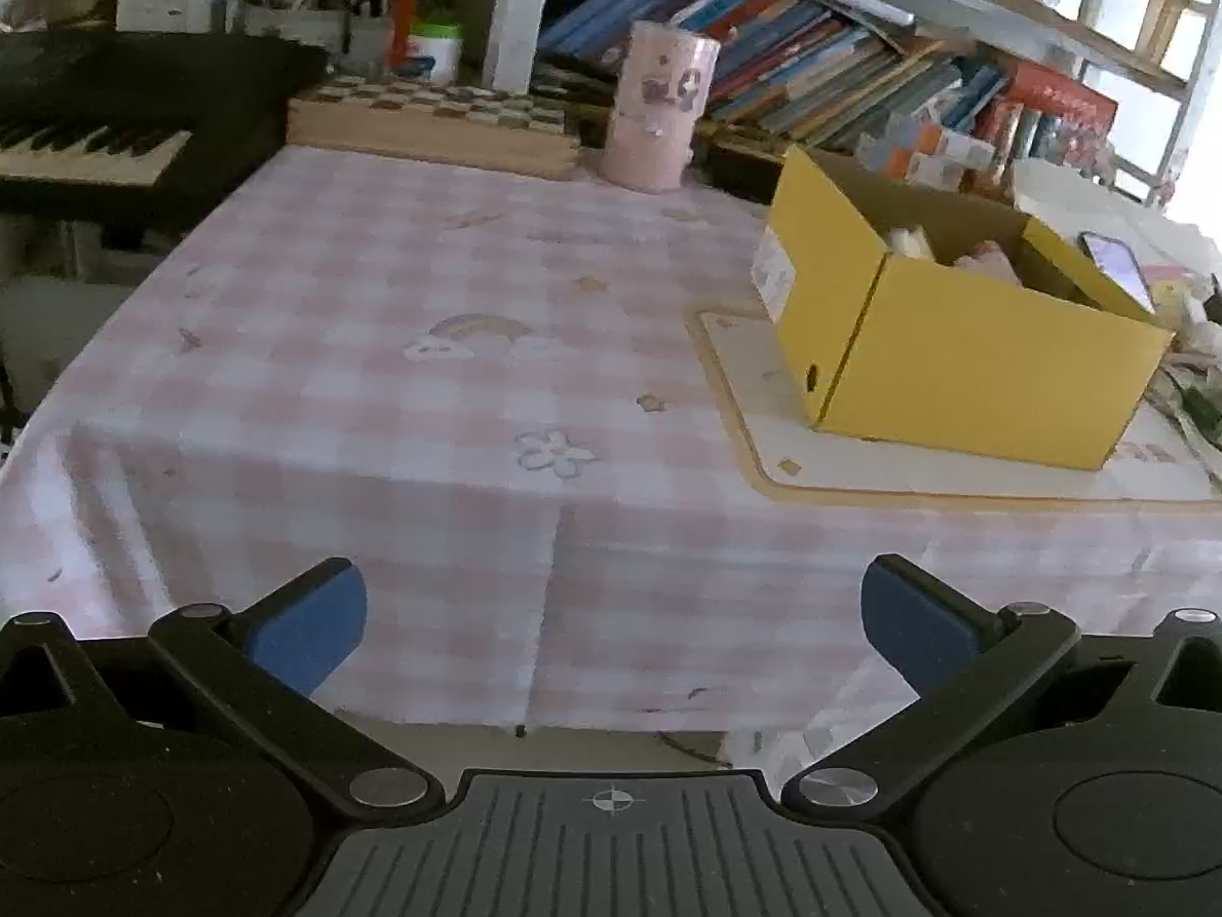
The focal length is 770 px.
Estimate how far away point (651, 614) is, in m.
0.397
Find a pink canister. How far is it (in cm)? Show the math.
Position in the image: (666, 70)
Endpoints: (616, 98), (696, 119)
Apparent span = √((696 - 616)² + (119 - 98)²) = 83 px
True span ≈ 8.2 cm
Distance = focal length · true span / apparent span = 770 · 8.2 / 83 = 76.1 cm
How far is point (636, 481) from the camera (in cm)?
37.4
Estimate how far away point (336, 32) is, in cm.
90.2
